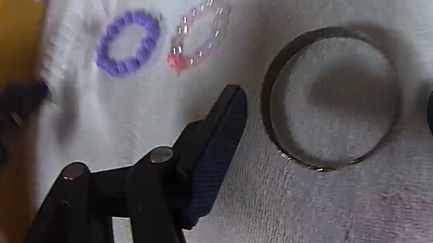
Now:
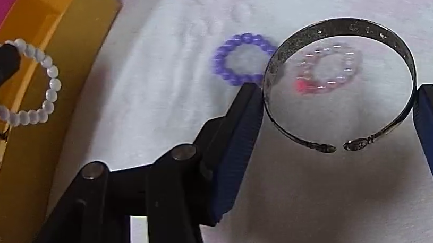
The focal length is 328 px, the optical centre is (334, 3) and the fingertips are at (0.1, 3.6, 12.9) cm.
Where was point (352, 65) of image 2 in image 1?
[222, 26]
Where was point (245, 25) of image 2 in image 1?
out of view
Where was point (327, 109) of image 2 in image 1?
[199, 85]
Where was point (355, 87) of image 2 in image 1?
[223, 54]
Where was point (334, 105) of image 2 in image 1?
[205, 80]
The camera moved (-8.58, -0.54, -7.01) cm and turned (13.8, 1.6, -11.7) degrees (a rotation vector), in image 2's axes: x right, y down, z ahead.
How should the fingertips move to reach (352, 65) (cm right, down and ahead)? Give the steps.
Same point in image 1: (222, 26)
Lens distortion: small
Without the rotation = (222, 26) rotated by (-13.8, -1.6, 11.7) degrees = (196, 82)
Disparity in x = 196 - 352 = -156 px
Pixels from centre = 196 - 334 = -138 px
Depth = (focal length * move right - pixels from centre * move ahead) / disparity = (328 * (-8.58) - (-138) * (-7.01)) / (-156) = (-2814.24 - 967.38) / (-156) = -3781.62 / (-156) = 24.2 cm
Right of the camera = (x - centre x) * depth / focal length = (352 - 334) * 24.2 / 328 = 1.3 cm
Down from the camera = (y - centre y) * depth / focal length = (65 - 3) * 24.2 / 328 = 4.6 cm
From the fingertips = (right, down, depth) - fingertips = (1.3, 4.6, 24.2) - (0.1, 3.6, 12.9) = (1.2, 1.0, 11.3) cm
Would closing now pinch that exact spot? no
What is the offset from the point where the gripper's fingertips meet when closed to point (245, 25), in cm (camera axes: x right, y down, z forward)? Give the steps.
Same point in image 1: out of view, so can't triangulate
Estimated depth: about 28.7 cm
Right of the camera: about -8.0 cm
Down from the camera: about 2.0 cm
From the fingertips = (right, down, depth) - fingertips = (-8.0, 2.0, 28.7) - (0.1, 3.6, 12.9) = (-8.1, -1.6, 15.8) cm
Would closing now pinch that exact spot? no
